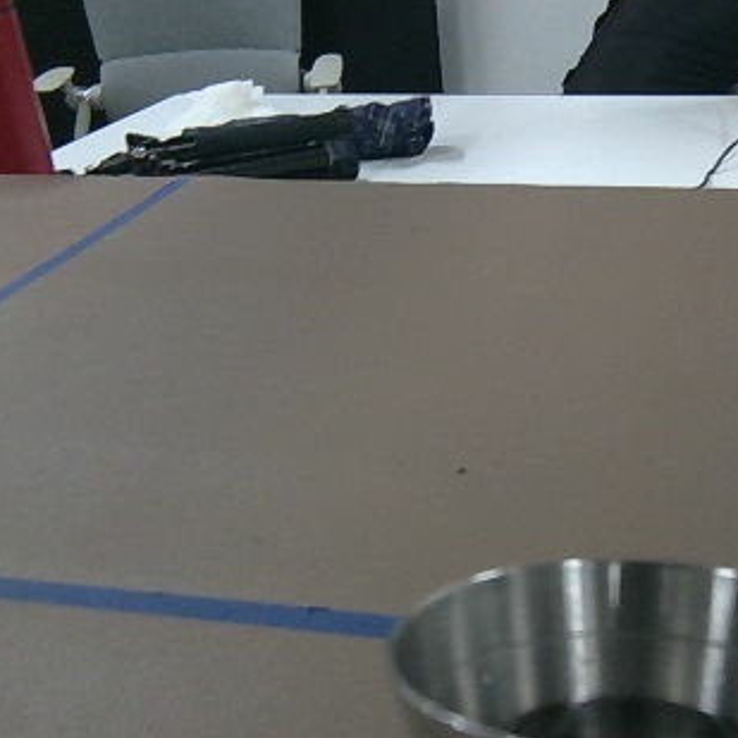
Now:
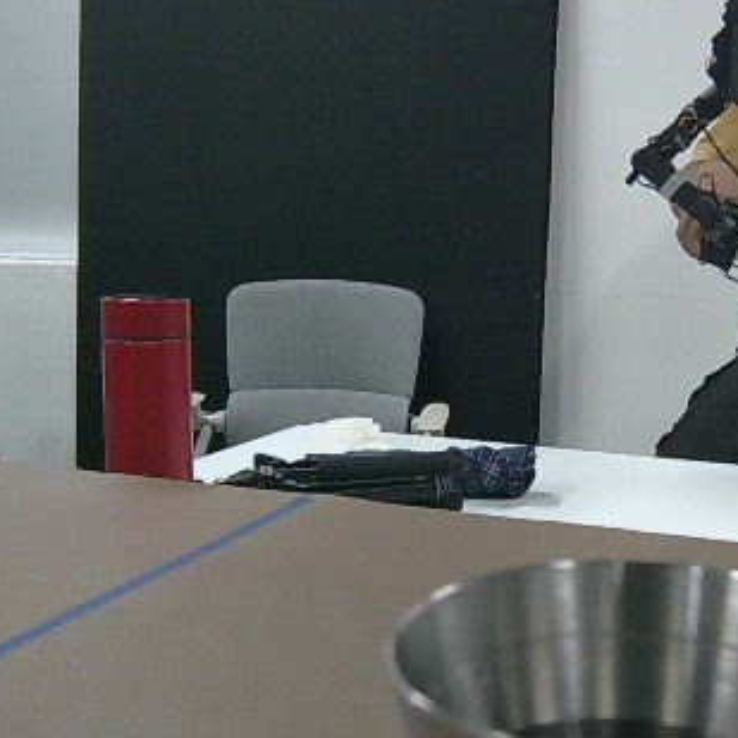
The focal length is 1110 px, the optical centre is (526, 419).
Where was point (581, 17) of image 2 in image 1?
out of view
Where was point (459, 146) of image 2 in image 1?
out of view
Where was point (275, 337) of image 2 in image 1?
out of view
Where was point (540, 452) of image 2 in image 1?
[438, 102]
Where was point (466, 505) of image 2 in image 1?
[364, 169]
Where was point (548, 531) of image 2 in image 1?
[451, 196]
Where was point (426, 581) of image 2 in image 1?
[314, 263]
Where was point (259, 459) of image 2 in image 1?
[130, 140]
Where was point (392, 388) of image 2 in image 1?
[278, 41]
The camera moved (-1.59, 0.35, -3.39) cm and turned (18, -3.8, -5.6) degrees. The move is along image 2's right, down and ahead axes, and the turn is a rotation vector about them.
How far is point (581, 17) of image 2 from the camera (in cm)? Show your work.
Same point in image 1: out of view, so can't triangulate
Estimated depth ≈ 246.8 cm
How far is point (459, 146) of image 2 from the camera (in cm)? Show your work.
Same point in image 1: out of view, so can't triangulate
Estimated depth ≈ 248.6 cm
